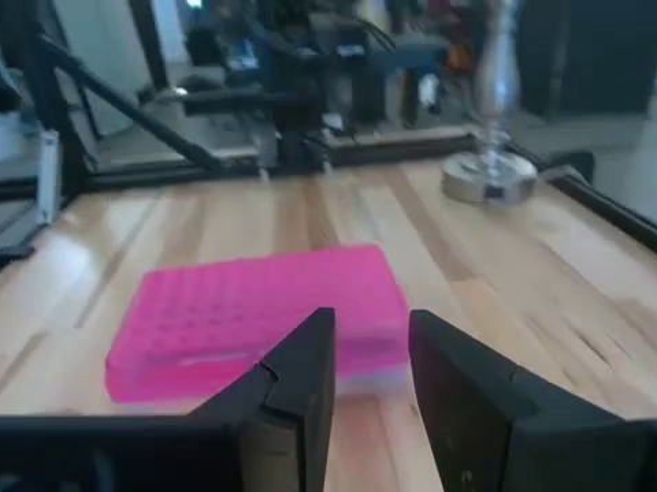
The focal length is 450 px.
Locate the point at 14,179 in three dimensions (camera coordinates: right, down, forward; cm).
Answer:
(-54.4, -11.5, 77.0)

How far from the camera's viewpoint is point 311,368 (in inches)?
2.90

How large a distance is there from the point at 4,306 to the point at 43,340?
96 millimetres

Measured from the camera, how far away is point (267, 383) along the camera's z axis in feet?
0.22

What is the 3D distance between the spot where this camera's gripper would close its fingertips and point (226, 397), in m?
0.05

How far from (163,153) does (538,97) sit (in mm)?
4037

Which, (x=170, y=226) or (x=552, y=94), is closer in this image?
(x=170, y=226)

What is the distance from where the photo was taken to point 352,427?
301 millimetres

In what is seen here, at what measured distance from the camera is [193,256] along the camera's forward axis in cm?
52.6

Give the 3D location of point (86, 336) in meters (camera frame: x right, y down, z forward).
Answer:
(-0.221, 0.084, 0.406)

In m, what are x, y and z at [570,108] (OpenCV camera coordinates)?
(2.181, -1.240, 3.988)

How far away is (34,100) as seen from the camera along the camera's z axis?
0.66 metres

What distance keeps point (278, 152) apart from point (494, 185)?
14.07 inches

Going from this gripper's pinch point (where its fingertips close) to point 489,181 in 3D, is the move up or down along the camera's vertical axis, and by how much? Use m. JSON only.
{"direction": "up", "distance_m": 0.105}

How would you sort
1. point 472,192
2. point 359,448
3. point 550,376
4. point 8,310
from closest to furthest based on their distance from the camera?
point 359,448 < point 550,376 < point 8,310 < point 472,192

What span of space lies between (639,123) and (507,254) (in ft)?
14.49

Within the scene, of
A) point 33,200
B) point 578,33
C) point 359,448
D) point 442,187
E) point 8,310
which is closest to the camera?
point 359,448

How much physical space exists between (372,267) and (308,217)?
0.25m

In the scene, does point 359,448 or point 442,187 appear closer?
point 359,448

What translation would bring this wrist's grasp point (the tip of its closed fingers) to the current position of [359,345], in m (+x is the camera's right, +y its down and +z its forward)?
(0.009, 0.045, 0.182)

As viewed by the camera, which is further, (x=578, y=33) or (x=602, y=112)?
(x=602, y=112)

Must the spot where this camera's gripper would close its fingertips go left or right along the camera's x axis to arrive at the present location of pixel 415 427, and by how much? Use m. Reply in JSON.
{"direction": "right", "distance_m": 0.047}

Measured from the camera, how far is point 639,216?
504 millimetres

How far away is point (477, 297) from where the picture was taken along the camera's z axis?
41.8cm

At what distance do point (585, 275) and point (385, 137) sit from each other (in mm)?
499

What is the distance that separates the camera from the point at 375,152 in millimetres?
780

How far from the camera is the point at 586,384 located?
318mm
